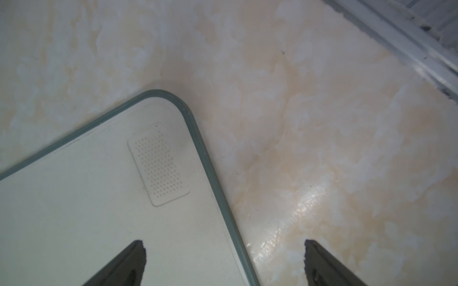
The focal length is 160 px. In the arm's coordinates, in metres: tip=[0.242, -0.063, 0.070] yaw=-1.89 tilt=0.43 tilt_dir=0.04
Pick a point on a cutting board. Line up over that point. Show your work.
Cutting board: pixel (74, 198)
Going straight down, the gripper lands at: (237, 199)
Error right in the picture ≈ -0.188 m
Error up in the picture ≈ -0.009 m
Picture right, in the arm's axes = (cos(yaw), sin(yaw)) = (cos(-1.89), sin(-1.89)) = (-0.314, -0.949)
Picture up, in the arm's axes = (-sin(yaw), cos(yaw)) = (0.949, -0.314)
Move = error right × picture right + error up × picture up = -0.188 × (-0.314, -0.949) + (-0.009) × (0.949, -0.314) = (0.050, 0.181) m
Target = tip + move = (0.242, -0.063) + (0.050, 0.181) = (0.292, 0.118) m
Length of the move = √(0.050² + 0.181²) = 0.188 m
Lined up to begin with (within 0.02 m)? 0.188 ≥ 0.02, so no
